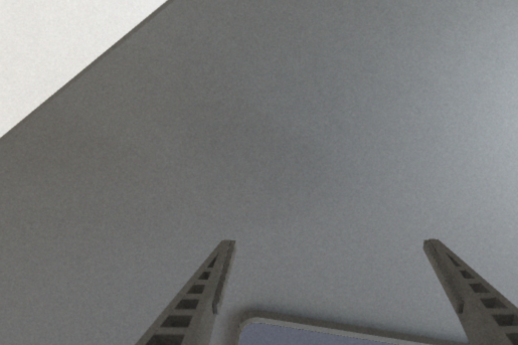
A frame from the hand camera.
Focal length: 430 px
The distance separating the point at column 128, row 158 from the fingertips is 10 centimeters.
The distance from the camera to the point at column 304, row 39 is 16 centimeters.
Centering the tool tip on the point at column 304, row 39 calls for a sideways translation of 1 centimeter left.
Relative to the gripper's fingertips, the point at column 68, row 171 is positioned 11 centimeters left, 1 centimeter up and 4 centimeters forward.
